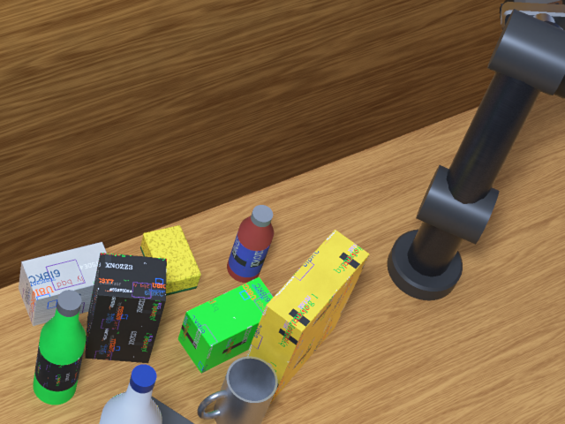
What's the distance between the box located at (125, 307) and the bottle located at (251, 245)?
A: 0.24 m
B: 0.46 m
A
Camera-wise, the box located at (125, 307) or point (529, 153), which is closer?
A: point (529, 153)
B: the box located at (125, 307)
B
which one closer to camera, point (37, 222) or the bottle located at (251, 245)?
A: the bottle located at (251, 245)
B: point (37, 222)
A
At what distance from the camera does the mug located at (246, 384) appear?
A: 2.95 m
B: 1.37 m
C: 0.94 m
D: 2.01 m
D
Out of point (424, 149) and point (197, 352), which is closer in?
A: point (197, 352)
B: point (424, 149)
A
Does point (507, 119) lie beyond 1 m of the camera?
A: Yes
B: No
A
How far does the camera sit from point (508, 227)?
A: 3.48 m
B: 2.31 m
B
